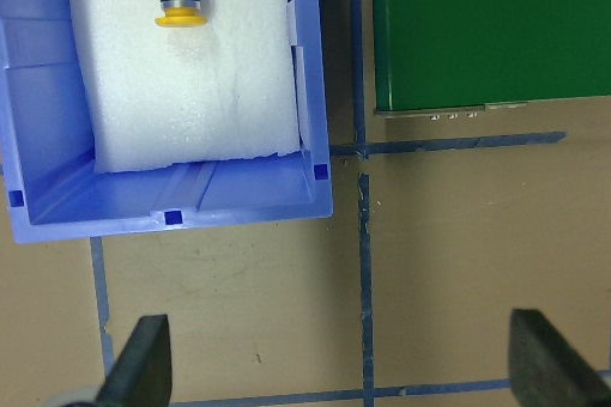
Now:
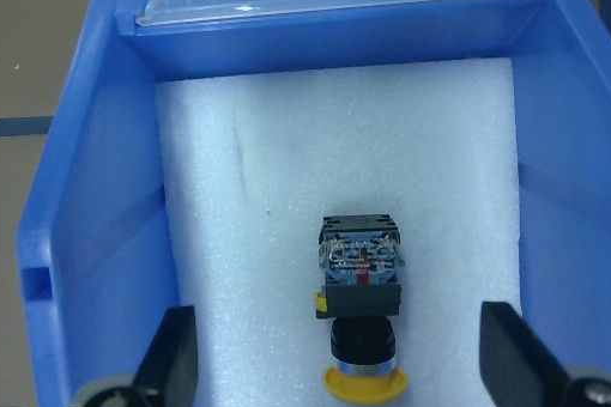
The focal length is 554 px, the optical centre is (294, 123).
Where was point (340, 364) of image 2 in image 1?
[165, 4]
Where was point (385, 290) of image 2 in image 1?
out of view
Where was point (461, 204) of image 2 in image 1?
out of view
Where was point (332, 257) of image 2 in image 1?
out of view
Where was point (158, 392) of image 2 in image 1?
on the gripper
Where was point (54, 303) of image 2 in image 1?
out of view
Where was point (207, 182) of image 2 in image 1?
out of view
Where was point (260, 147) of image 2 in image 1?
out of view
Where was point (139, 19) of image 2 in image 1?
out of view
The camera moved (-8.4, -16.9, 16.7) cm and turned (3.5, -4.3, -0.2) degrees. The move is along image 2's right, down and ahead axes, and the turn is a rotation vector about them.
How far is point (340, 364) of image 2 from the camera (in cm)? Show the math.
Same point in image 1: (165, 4)
Lens distortion: small
With the camera's turn undone = (165, 4) rotated by (-3.5, 4.3, 0.2) degrees = (210, 40)
Shift in y = 40 − 364 = -324 px
Pixels from centre = 40 − 123 = -83 px
Depth = (focal length × move down − pixels from centre × move ahead) ÷ shift = (554 × (-16.9) − (-83) × 16.7) ÷ (-324) = (-9362.6 − (-1386.1)) ÷ (-324) = -7976.5 ÷ (-324) = 24.6 cm
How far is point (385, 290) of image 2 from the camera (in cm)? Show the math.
Same point in image 1: out of view, so can't triangulate
Estimated depth ≈ 24.0 cm
